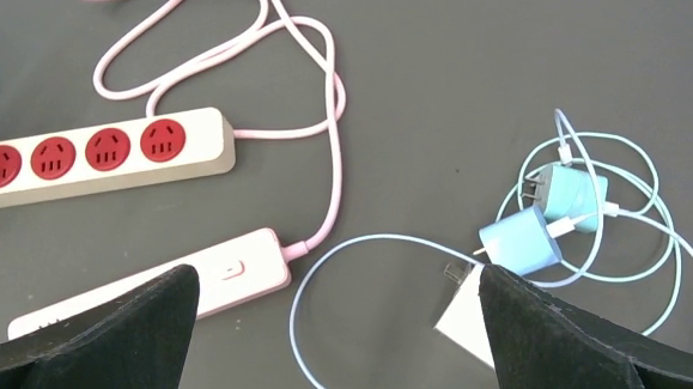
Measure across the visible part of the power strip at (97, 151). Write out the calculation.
Actual size ≈ 5.2 cm
Edge pixels: (93, 126), (103, 190)
Size in the image = √((103 − 93)² + (190 − 126)²) = 65 px
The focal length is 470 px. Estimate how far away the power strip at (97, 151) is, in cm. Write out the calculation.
Distance = focal length × actual size ÷ size in the image = 470 × 5.2 ÷ 65 = 37.6 cm
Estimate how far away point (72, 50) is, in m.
0.44
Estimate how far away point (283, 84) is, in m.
0.42
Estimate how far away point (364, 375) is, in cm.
33.6
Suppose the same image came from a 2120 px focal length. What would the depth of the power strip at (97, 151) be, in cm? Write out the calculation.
Distance = focal length × actual size ÷ size in the image = 2120 × 5.2 ÷ 65 = 169.6 cm
